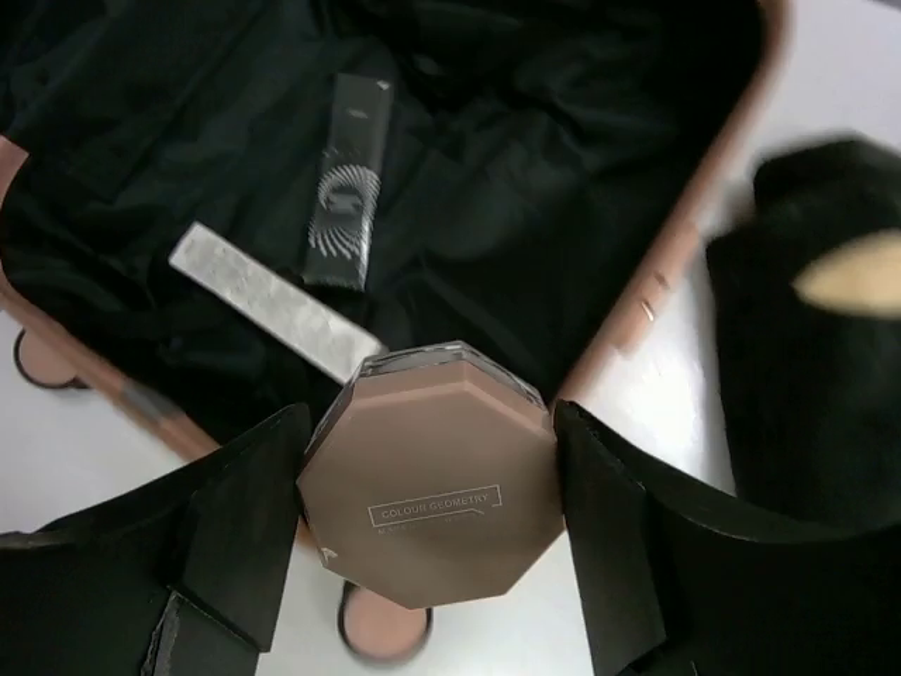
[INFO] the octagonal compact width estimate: 5.9 centimeters
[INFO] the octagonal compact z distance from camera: 13.0 centimeters
